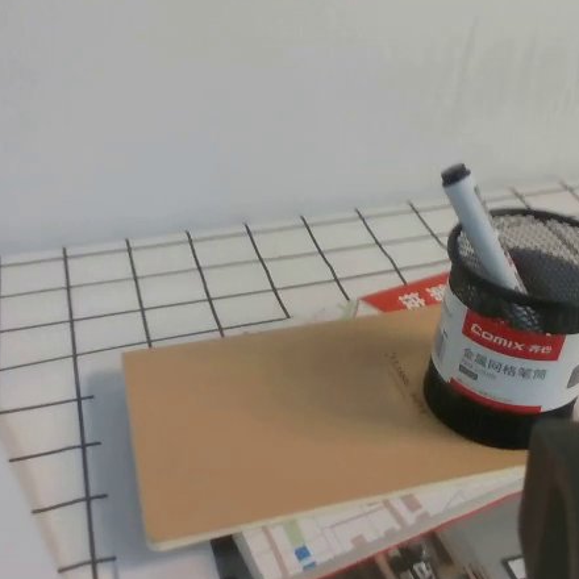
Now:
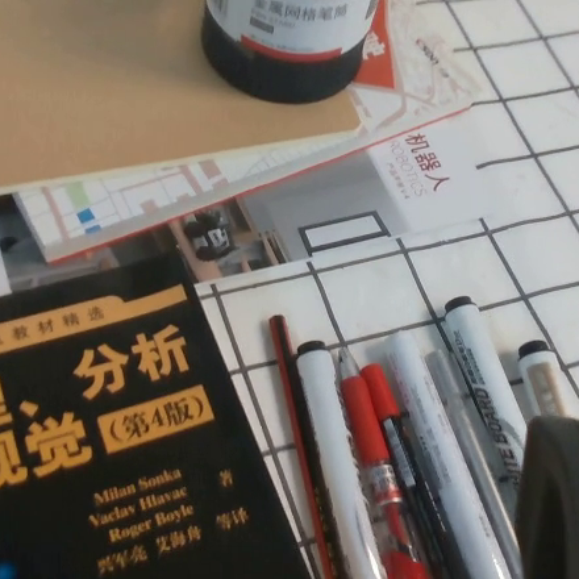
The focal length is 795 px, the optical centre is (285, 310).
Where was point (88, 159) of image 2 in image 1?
[302, 499]
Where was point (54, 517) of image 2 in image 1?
out of view
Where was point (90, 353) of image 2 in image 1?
out of view
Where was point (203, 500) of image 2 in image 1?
out of view
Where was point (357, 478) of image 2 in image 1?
out of view
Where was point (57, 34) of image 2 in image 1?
[267, 392]
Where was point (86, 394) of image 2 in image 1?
out of view
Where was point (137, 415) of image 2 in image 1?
out of view
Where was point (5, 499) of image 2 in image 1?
out of view
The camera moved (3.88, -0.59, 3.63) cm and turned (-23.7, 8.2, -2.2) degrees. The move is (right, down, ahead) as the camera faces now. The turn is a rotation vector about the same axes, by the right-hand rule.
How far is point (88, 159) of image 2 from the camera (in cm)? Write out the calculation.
Match in image 1: (302, 499)
Lens distortion: small
Corrected for the turn = (302, 499) rotated by (23.7, -8.2, 2.2) degrees = (186, 163)
Parallax in x = 186 - 88 = 98 px
Pixels from centre = 186 - 285 = -99 px
Depth = (focal length * move right - pixels from centre * move ahead) / parallax = (795 * 3.88 - (-99) * 3.63) / 98 = (3084.6 - (-359.37)) / 98 = 3443.97 / 98 = 35.1 cm
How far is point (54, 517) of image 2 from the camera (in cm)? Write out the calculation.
Match in image 1: out of view, so can't triangulate
Estimated depth ≈ 27.0 cm
